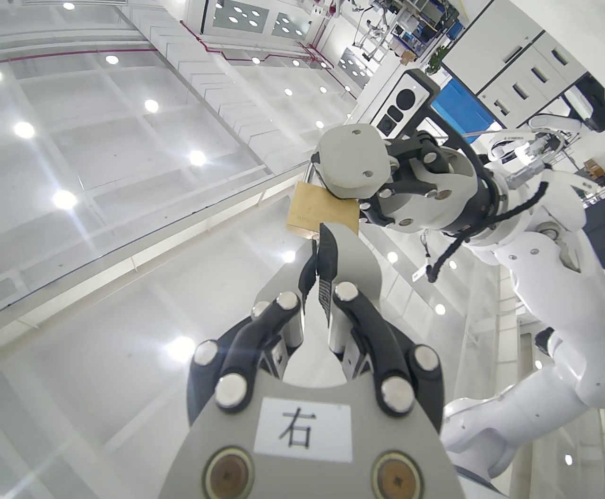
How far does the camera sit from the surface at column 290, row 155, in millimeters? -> ~4267 mm
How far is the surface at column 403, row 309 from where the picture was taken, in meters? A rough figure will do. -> ~3.86 m
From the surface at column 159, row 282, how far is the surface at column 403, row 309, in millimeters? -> ~3680 mm
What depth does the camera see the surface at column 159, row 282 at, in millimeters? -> ~2422 mm
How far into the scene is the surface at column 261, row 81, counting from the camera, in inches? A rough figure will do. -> ~197 in
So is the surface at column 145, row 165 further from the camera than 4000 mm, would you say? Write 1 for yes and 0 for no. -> 0
